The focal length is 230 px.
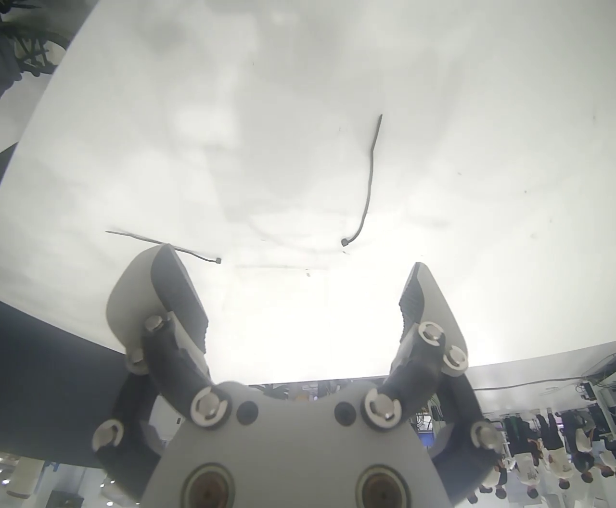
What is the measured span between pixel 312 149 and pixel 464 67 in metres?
0.079

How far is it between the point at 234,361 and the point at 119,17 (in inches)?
19.64

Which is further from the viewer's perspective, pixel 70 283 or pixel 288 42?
pixel 70 283

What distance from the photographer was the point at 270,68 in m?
0.101

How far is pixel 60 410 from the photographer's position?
0.524 m

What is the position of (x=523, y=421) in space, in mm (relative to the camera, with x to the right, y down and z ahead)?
(3912, 2922, 3598)

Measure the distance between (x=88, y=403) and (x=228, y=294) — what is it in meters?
0.690

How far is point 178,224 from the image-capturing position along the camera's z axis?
0.596 ft

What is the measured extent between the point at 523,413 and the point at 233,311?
6.086 meters

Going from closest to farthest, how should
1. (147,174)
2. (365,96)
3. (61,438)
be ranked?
1. (365,96)
2. (147,174)
3. (61,438)

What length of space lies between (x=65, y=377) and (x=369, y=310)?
79.1 centimetres

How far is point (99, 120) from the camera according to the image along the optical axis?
122 millimetres

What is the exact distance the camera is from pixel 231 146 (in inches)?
5.16

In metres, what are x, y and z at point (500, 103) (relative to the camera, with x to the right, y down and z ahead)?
(0.098, -0.074, 0.104)

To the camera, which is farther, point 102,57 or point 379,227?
point 379,227

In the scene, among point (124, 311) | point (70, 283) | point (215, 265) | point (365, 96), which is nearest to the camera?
point (124, 311)

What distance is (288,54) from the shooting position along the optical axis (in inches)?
3.82

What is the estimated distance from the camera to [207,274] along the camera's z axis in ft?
0.765

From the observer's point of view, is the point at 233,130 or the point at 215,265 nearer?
the point at 233,130

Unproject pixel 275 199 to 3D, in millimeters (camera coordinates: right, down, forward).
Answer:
(-16, -37, 158)

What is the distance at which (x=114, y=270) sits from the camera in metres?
0.238

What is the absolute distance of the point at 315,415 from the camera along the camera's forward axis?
56mm

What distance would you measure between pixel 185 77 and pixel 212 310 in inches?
9.99
